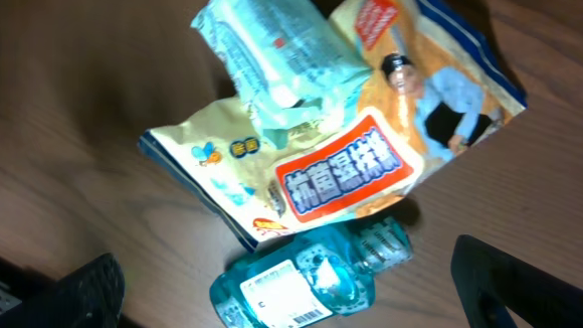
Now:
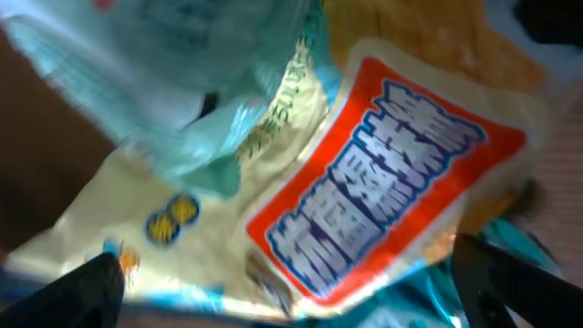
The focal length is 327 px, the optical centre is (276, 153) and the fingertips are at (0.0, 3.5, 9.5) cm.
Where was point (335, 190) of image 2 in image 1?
[327, 168]
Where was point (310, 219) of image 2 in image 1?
[309, 177]
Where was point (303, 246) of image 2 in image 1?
[300, 187]
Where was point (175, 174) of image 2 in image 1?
[262, 126]
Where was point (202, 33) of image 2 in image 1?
[314, 77]
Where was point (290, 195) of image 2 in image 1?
[304, 162]
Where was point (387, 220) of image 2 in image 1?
[346, 191]
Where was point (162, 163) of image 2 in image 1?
[259, 118]
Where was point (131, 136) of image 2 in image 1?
[253, 100]
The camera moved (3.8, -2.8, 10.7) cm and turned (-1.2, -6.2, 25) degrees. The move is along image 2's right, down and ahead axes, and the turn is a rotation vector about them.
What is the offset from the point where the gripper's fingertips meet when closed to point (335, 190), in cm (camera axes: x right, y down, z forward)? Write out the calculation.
In image 1: (327, 168)
Lens distortion: small
Corrected for the turn = (327, 168) rotated by (1.2, 6.2, -25) degrees = (363, 130)
Disparity in y = 130 - 190 = -60 px
Pixels from centre = 130 - 153 = -23 px
Depth = (focal length × move down - pixels from centre × move ahead) / disparity = (327 × (-2.8) - (-23) × 10.7) / (-60) = (-915.6 - (-246.1)) / (-60) = -669.5 / (-60) = 11.2 cm
Right of the camera = (x - centre x) × depth / focal length = (335 - 276) × 11.2 / 327 = 2.0 cm
Down from the camera = (y - centre y) × depth / focal length = (190 - 153) × 11.2 / 327 = 1.3 cm
From the fingertips = (right, down, depth) - fingertips = (2.0, 1.3, 11.2) - (0.0, 3.5, 9.5) = (2.0, -2.2, 1.7) cm
Between the fingers? no
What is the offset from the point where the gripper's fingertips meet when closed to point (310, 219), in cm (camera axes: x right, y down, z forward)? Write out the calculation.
In image 1: (309, 177)
Lens distortion: small
Corrected for the turn = (309, 177) rotated by (1.2, 6.2, -25) degrees = (350, 147)
Disparity in y = 147 - 219 = -72 px
Pixels from centre = 147 - 153 = -6 px
Depth = (focal length × move down - pixels from centre × move ahead) / disparity = (327 × (-2.8) - (-6) × 10.7) / (-72) = (-915.6 - (-64.2)) / (-72) = -851.4 / (-72) = 11.8 cm
Right of the camera = (x - centre x) × depth / focal length = (310 - 276) × 11.8 / 327 = 1.2 cm
Down from the camera = (y - centre y) × depth / focal length = (219 - 153) × 11.8 / 327 = 2.4 cm
From the fingertips = (right, down, depth) - fingertips = (1.2, 2.4, 11.8) - (0.0, 3.5, 9.5) = (1.2, -1.1, 2.3) cm
Between the fingers? no
